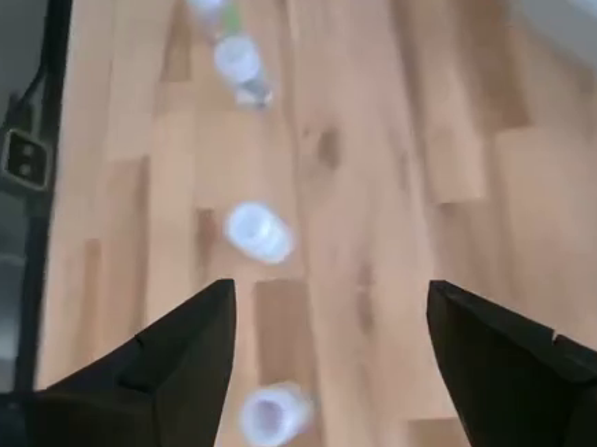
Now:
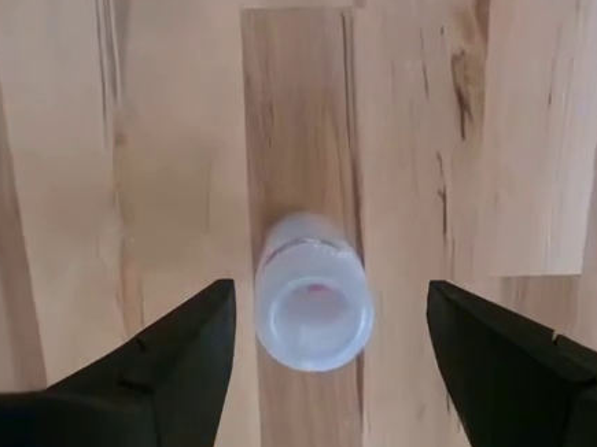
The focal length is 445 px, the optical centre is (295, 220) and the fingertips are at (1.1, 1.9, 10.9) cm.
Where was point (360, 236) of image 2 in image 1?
[316, 393]
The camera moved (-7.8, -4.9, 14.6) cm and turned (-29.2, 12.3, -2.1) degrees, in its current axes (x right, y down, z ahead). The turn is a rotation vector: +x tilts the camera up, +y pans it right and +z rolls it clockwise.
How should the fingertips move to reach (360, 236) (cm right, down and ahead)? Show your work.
Same point in image 1: (316, 393)
Lens distortion: small
Without the rotation = (316, 393) rotated by (29.2, -12.3, 2.1) degrees = (217, 157)
Disparity in x = 217 − 360 = -143 px
Pixels from centre = 217 − 295 = -78 px
Depth = (focal length × move right − pixels from centre × move ahead) / disparity = (445 × (-7.8) − (-78) × 14.6) / (-143) = (-3471 − (-1138.8)) / (-143) = -2332.2 / (-143) = 16.3 cm
Right of the camera = (x − centre x) × depth / focal length = (360 − 295) × 16.3 / 445 = 2.4 cm
Down from the camera = (y − centre y) × depth / focal length = (236 − 220) × 16.3 / 445 = 0.6 cm
Offset = (right, down, depth) − fingertips = (2.4, 0.6, 16.3) − (1.1, 1.9, 10.9) = (1.3, -1.3, 5.4) cm
Between the fingers? no
